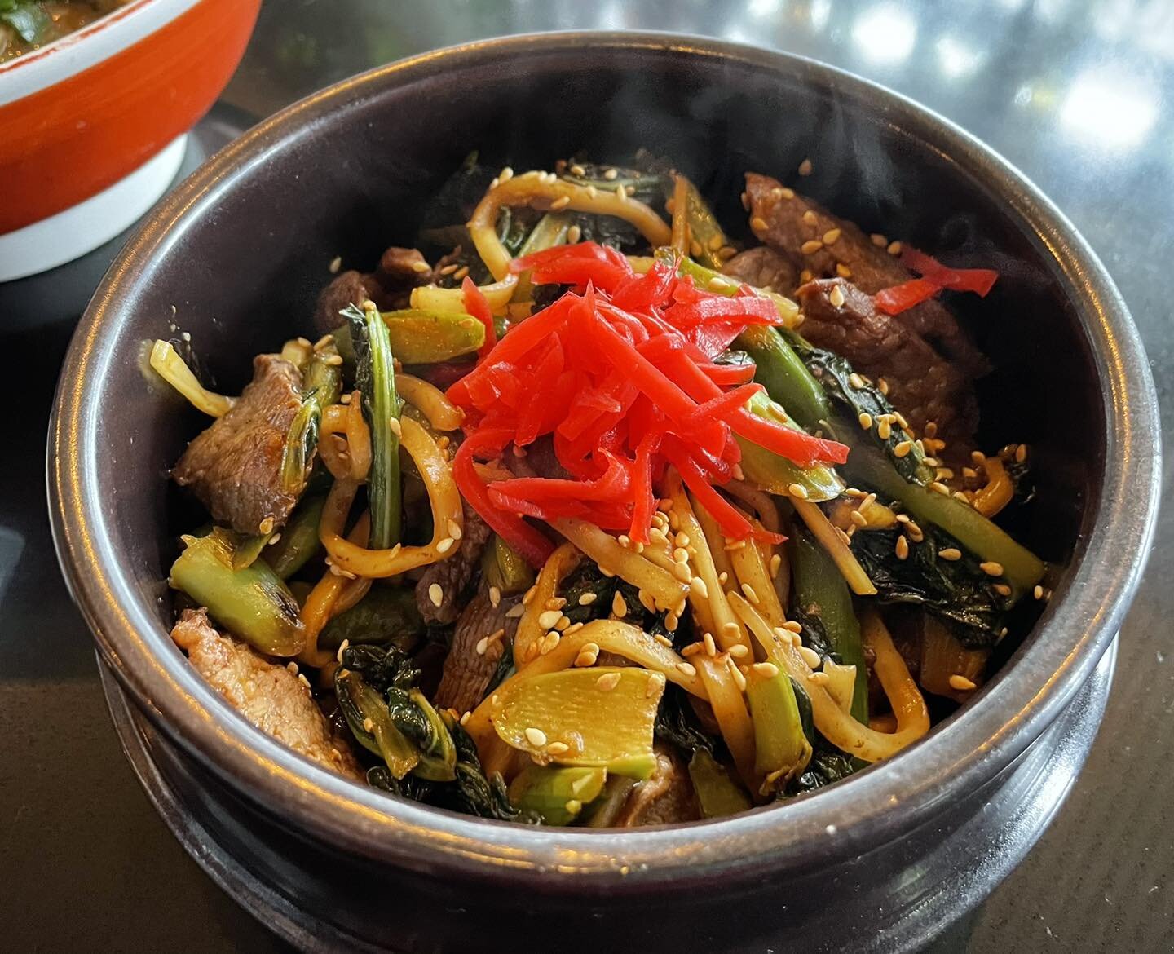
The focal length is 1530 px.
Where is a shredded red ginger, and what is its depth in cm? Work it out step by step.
Pixel: (616, 401)
Opposite edges: (465, 436), (750, 369)
Size in the image = sqrt((750 - 465)^2 + (436 - 369)^2) = 293 px
True size: about 4.6 cm
Depth = focal length * true size / size in the image = 1530 * 4.6 / 293 = 24.0 cm
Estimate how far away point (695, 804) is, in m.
0.232
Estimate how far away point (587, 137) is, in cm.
30.6
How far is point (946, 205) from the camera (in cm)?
27.5
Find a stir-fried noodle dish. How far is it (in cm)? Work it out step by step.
Pixel: (608, 505)
Opposite edges: (186, 541), (1024, 463)
Size in the image = sqrt((1024 - 186)^2 + (541 - 463)^2) = 842 px
True size: about 13.7 cm
Depth = focal length * true size / size in the image = 1530 * 13.7 / 842 = 24.9 cm
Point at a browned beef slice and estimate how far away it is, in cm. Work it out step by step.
Pixel: (854, 258)
Opposite edges: (746, 184), (987, 365)
Size in the image = sqrt((987 - 746)^2 + (365 - 184)^2) = 301 px
True size: about 5.7 cm
Depth = focal length * true size / size in the image = 1530 * 5.7 / 301 = 29.0 cm
